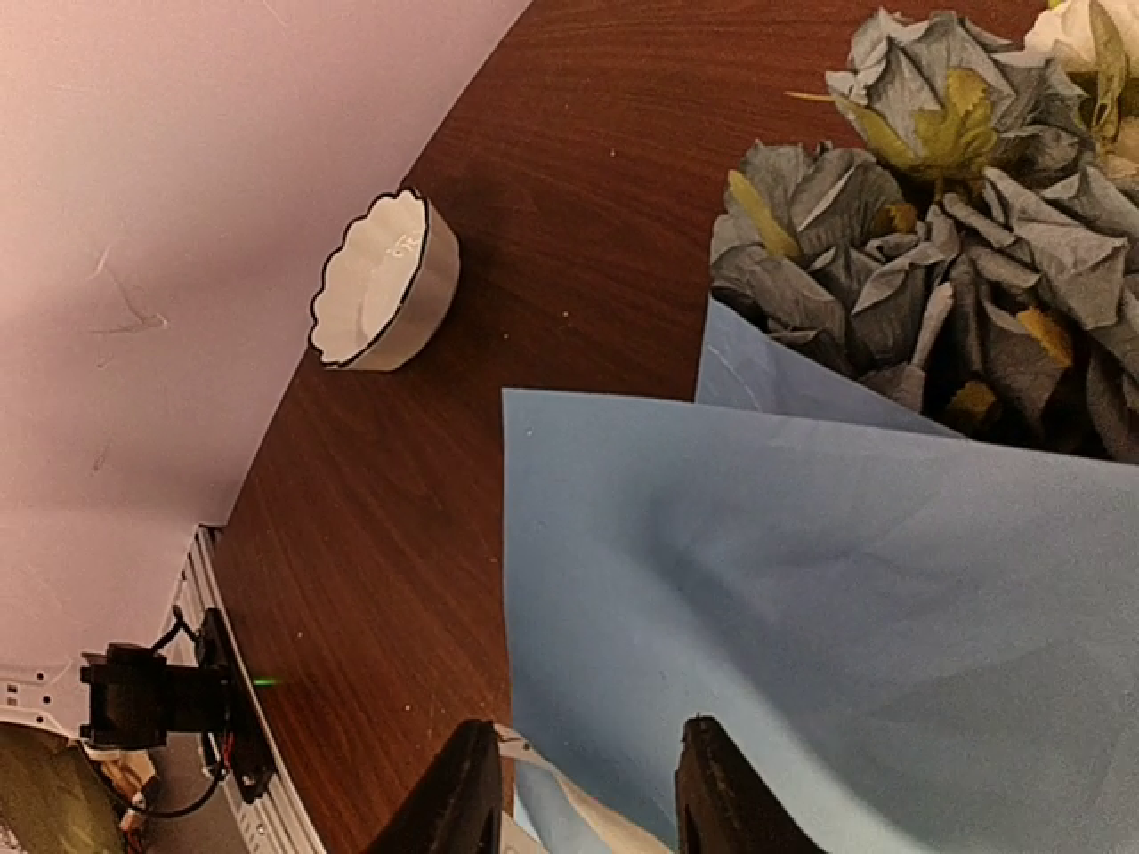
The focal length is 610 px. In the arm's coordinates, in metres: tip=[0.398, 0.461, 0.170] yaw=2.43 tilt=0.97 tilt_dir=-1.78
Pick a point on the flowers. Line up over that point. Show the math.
Flowers: at (944, 249)
Where the gripper would land: (814, 687)
Offset right in the image ≈ 0.078 m
Offset up in the image ≈ 0.111 m
Image right, in the arm's axes = (cos(yaw), sin(yaw)) = (cos(2.43), sin(2.43)) = (-0.757, 0.653)
Image up, in the arm's axes = (-sin(yaw), cos(yaw)) = (-0.653, -0.757)
Move = offset right · image right + offset up · image up = 0.078 · (-0.757, 0.653) + 0.111 · (-0.653, -0.757) = (-0.132, -0.033) m
New position = tip + move = (0.398, 0.461) + (-0.132, -0.033) = (0.266, 0.428) m
Length of the move = √((-0.132)² + (-0.033)²) = 0.136 m
Lined up before moving (within 0.02 m)? 0.136 ≥ 0.02, so no
